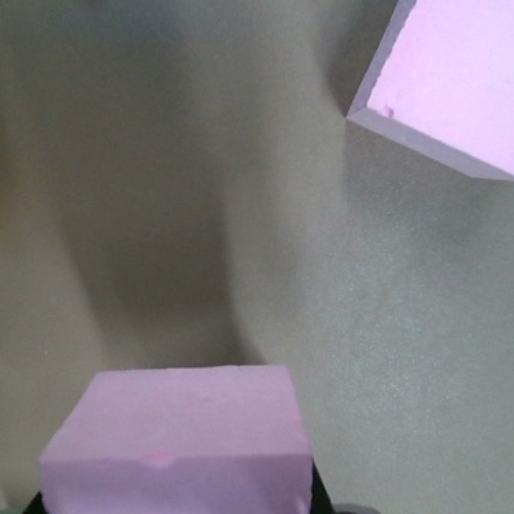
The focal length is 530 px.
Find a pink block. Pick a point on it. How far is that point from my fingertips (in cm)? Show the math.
Where the fingertips would meet: pixel (188, 470), depth ≈ 16.4 cm
Pink block: pixel (176, 470), depth ≈ 11.7 cm
Ahead = object depth − fingertip depth = 11.7 − 16.4 = -4.7 cm
Right of the fingertips ≈ 0.0 cm
Down from the fingertips ≈ -1.7 cm
Straight-line distance = √(ahead² + right² + down²) = √((-4.7)² + 0.0² + (-1.7)²) = 5.0 cm
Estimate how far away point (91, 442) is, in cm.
12.6
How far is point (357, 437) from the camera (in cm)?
26.7
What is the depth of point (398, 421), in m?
0.264
